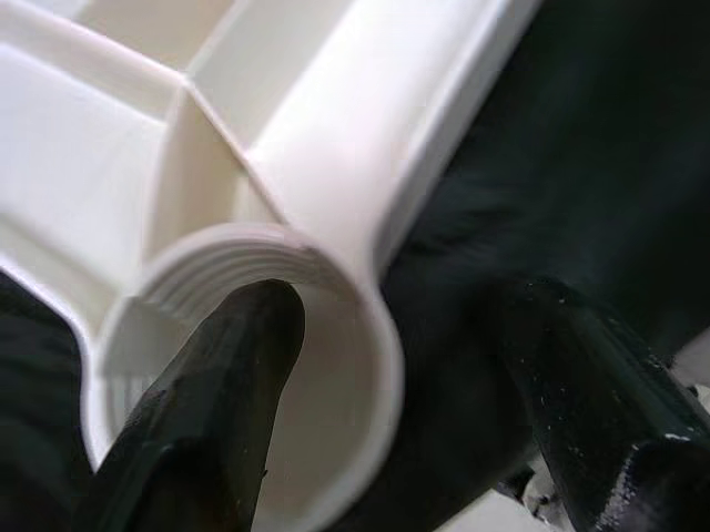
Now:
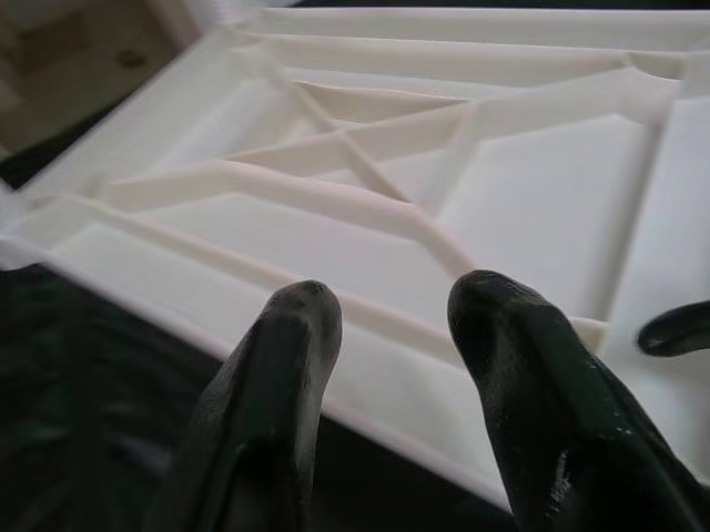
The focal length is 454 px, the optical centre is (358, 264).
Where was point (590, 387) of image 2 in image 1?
on the gripper
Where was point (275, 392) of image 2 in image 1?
on the gripper
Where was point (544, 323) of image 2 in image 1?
on the gripper
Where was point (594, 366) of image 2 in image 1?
on the gripper
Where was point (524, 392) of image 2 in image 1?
on the gripper
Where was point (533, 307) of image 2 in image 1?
on the gripper
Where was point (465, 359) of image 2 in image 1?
on the gripper
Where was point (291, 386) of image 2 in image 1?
on the gripper
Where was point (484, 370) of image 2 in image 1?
on the gripper
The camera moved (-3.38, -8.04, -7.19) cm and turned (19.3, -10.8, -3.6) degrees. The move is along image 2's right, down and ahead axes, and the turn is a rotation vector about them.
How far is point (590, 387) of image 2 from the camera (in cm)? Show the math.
Match in image 1: it moves with the camera, so can't triangulate
Estimated depth: about 6.1 cm
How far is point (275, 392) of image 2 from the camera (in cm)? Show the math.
Match in image 1: it moves with the camera, so can't triangulate
Estimated depth: about 6.1 cm
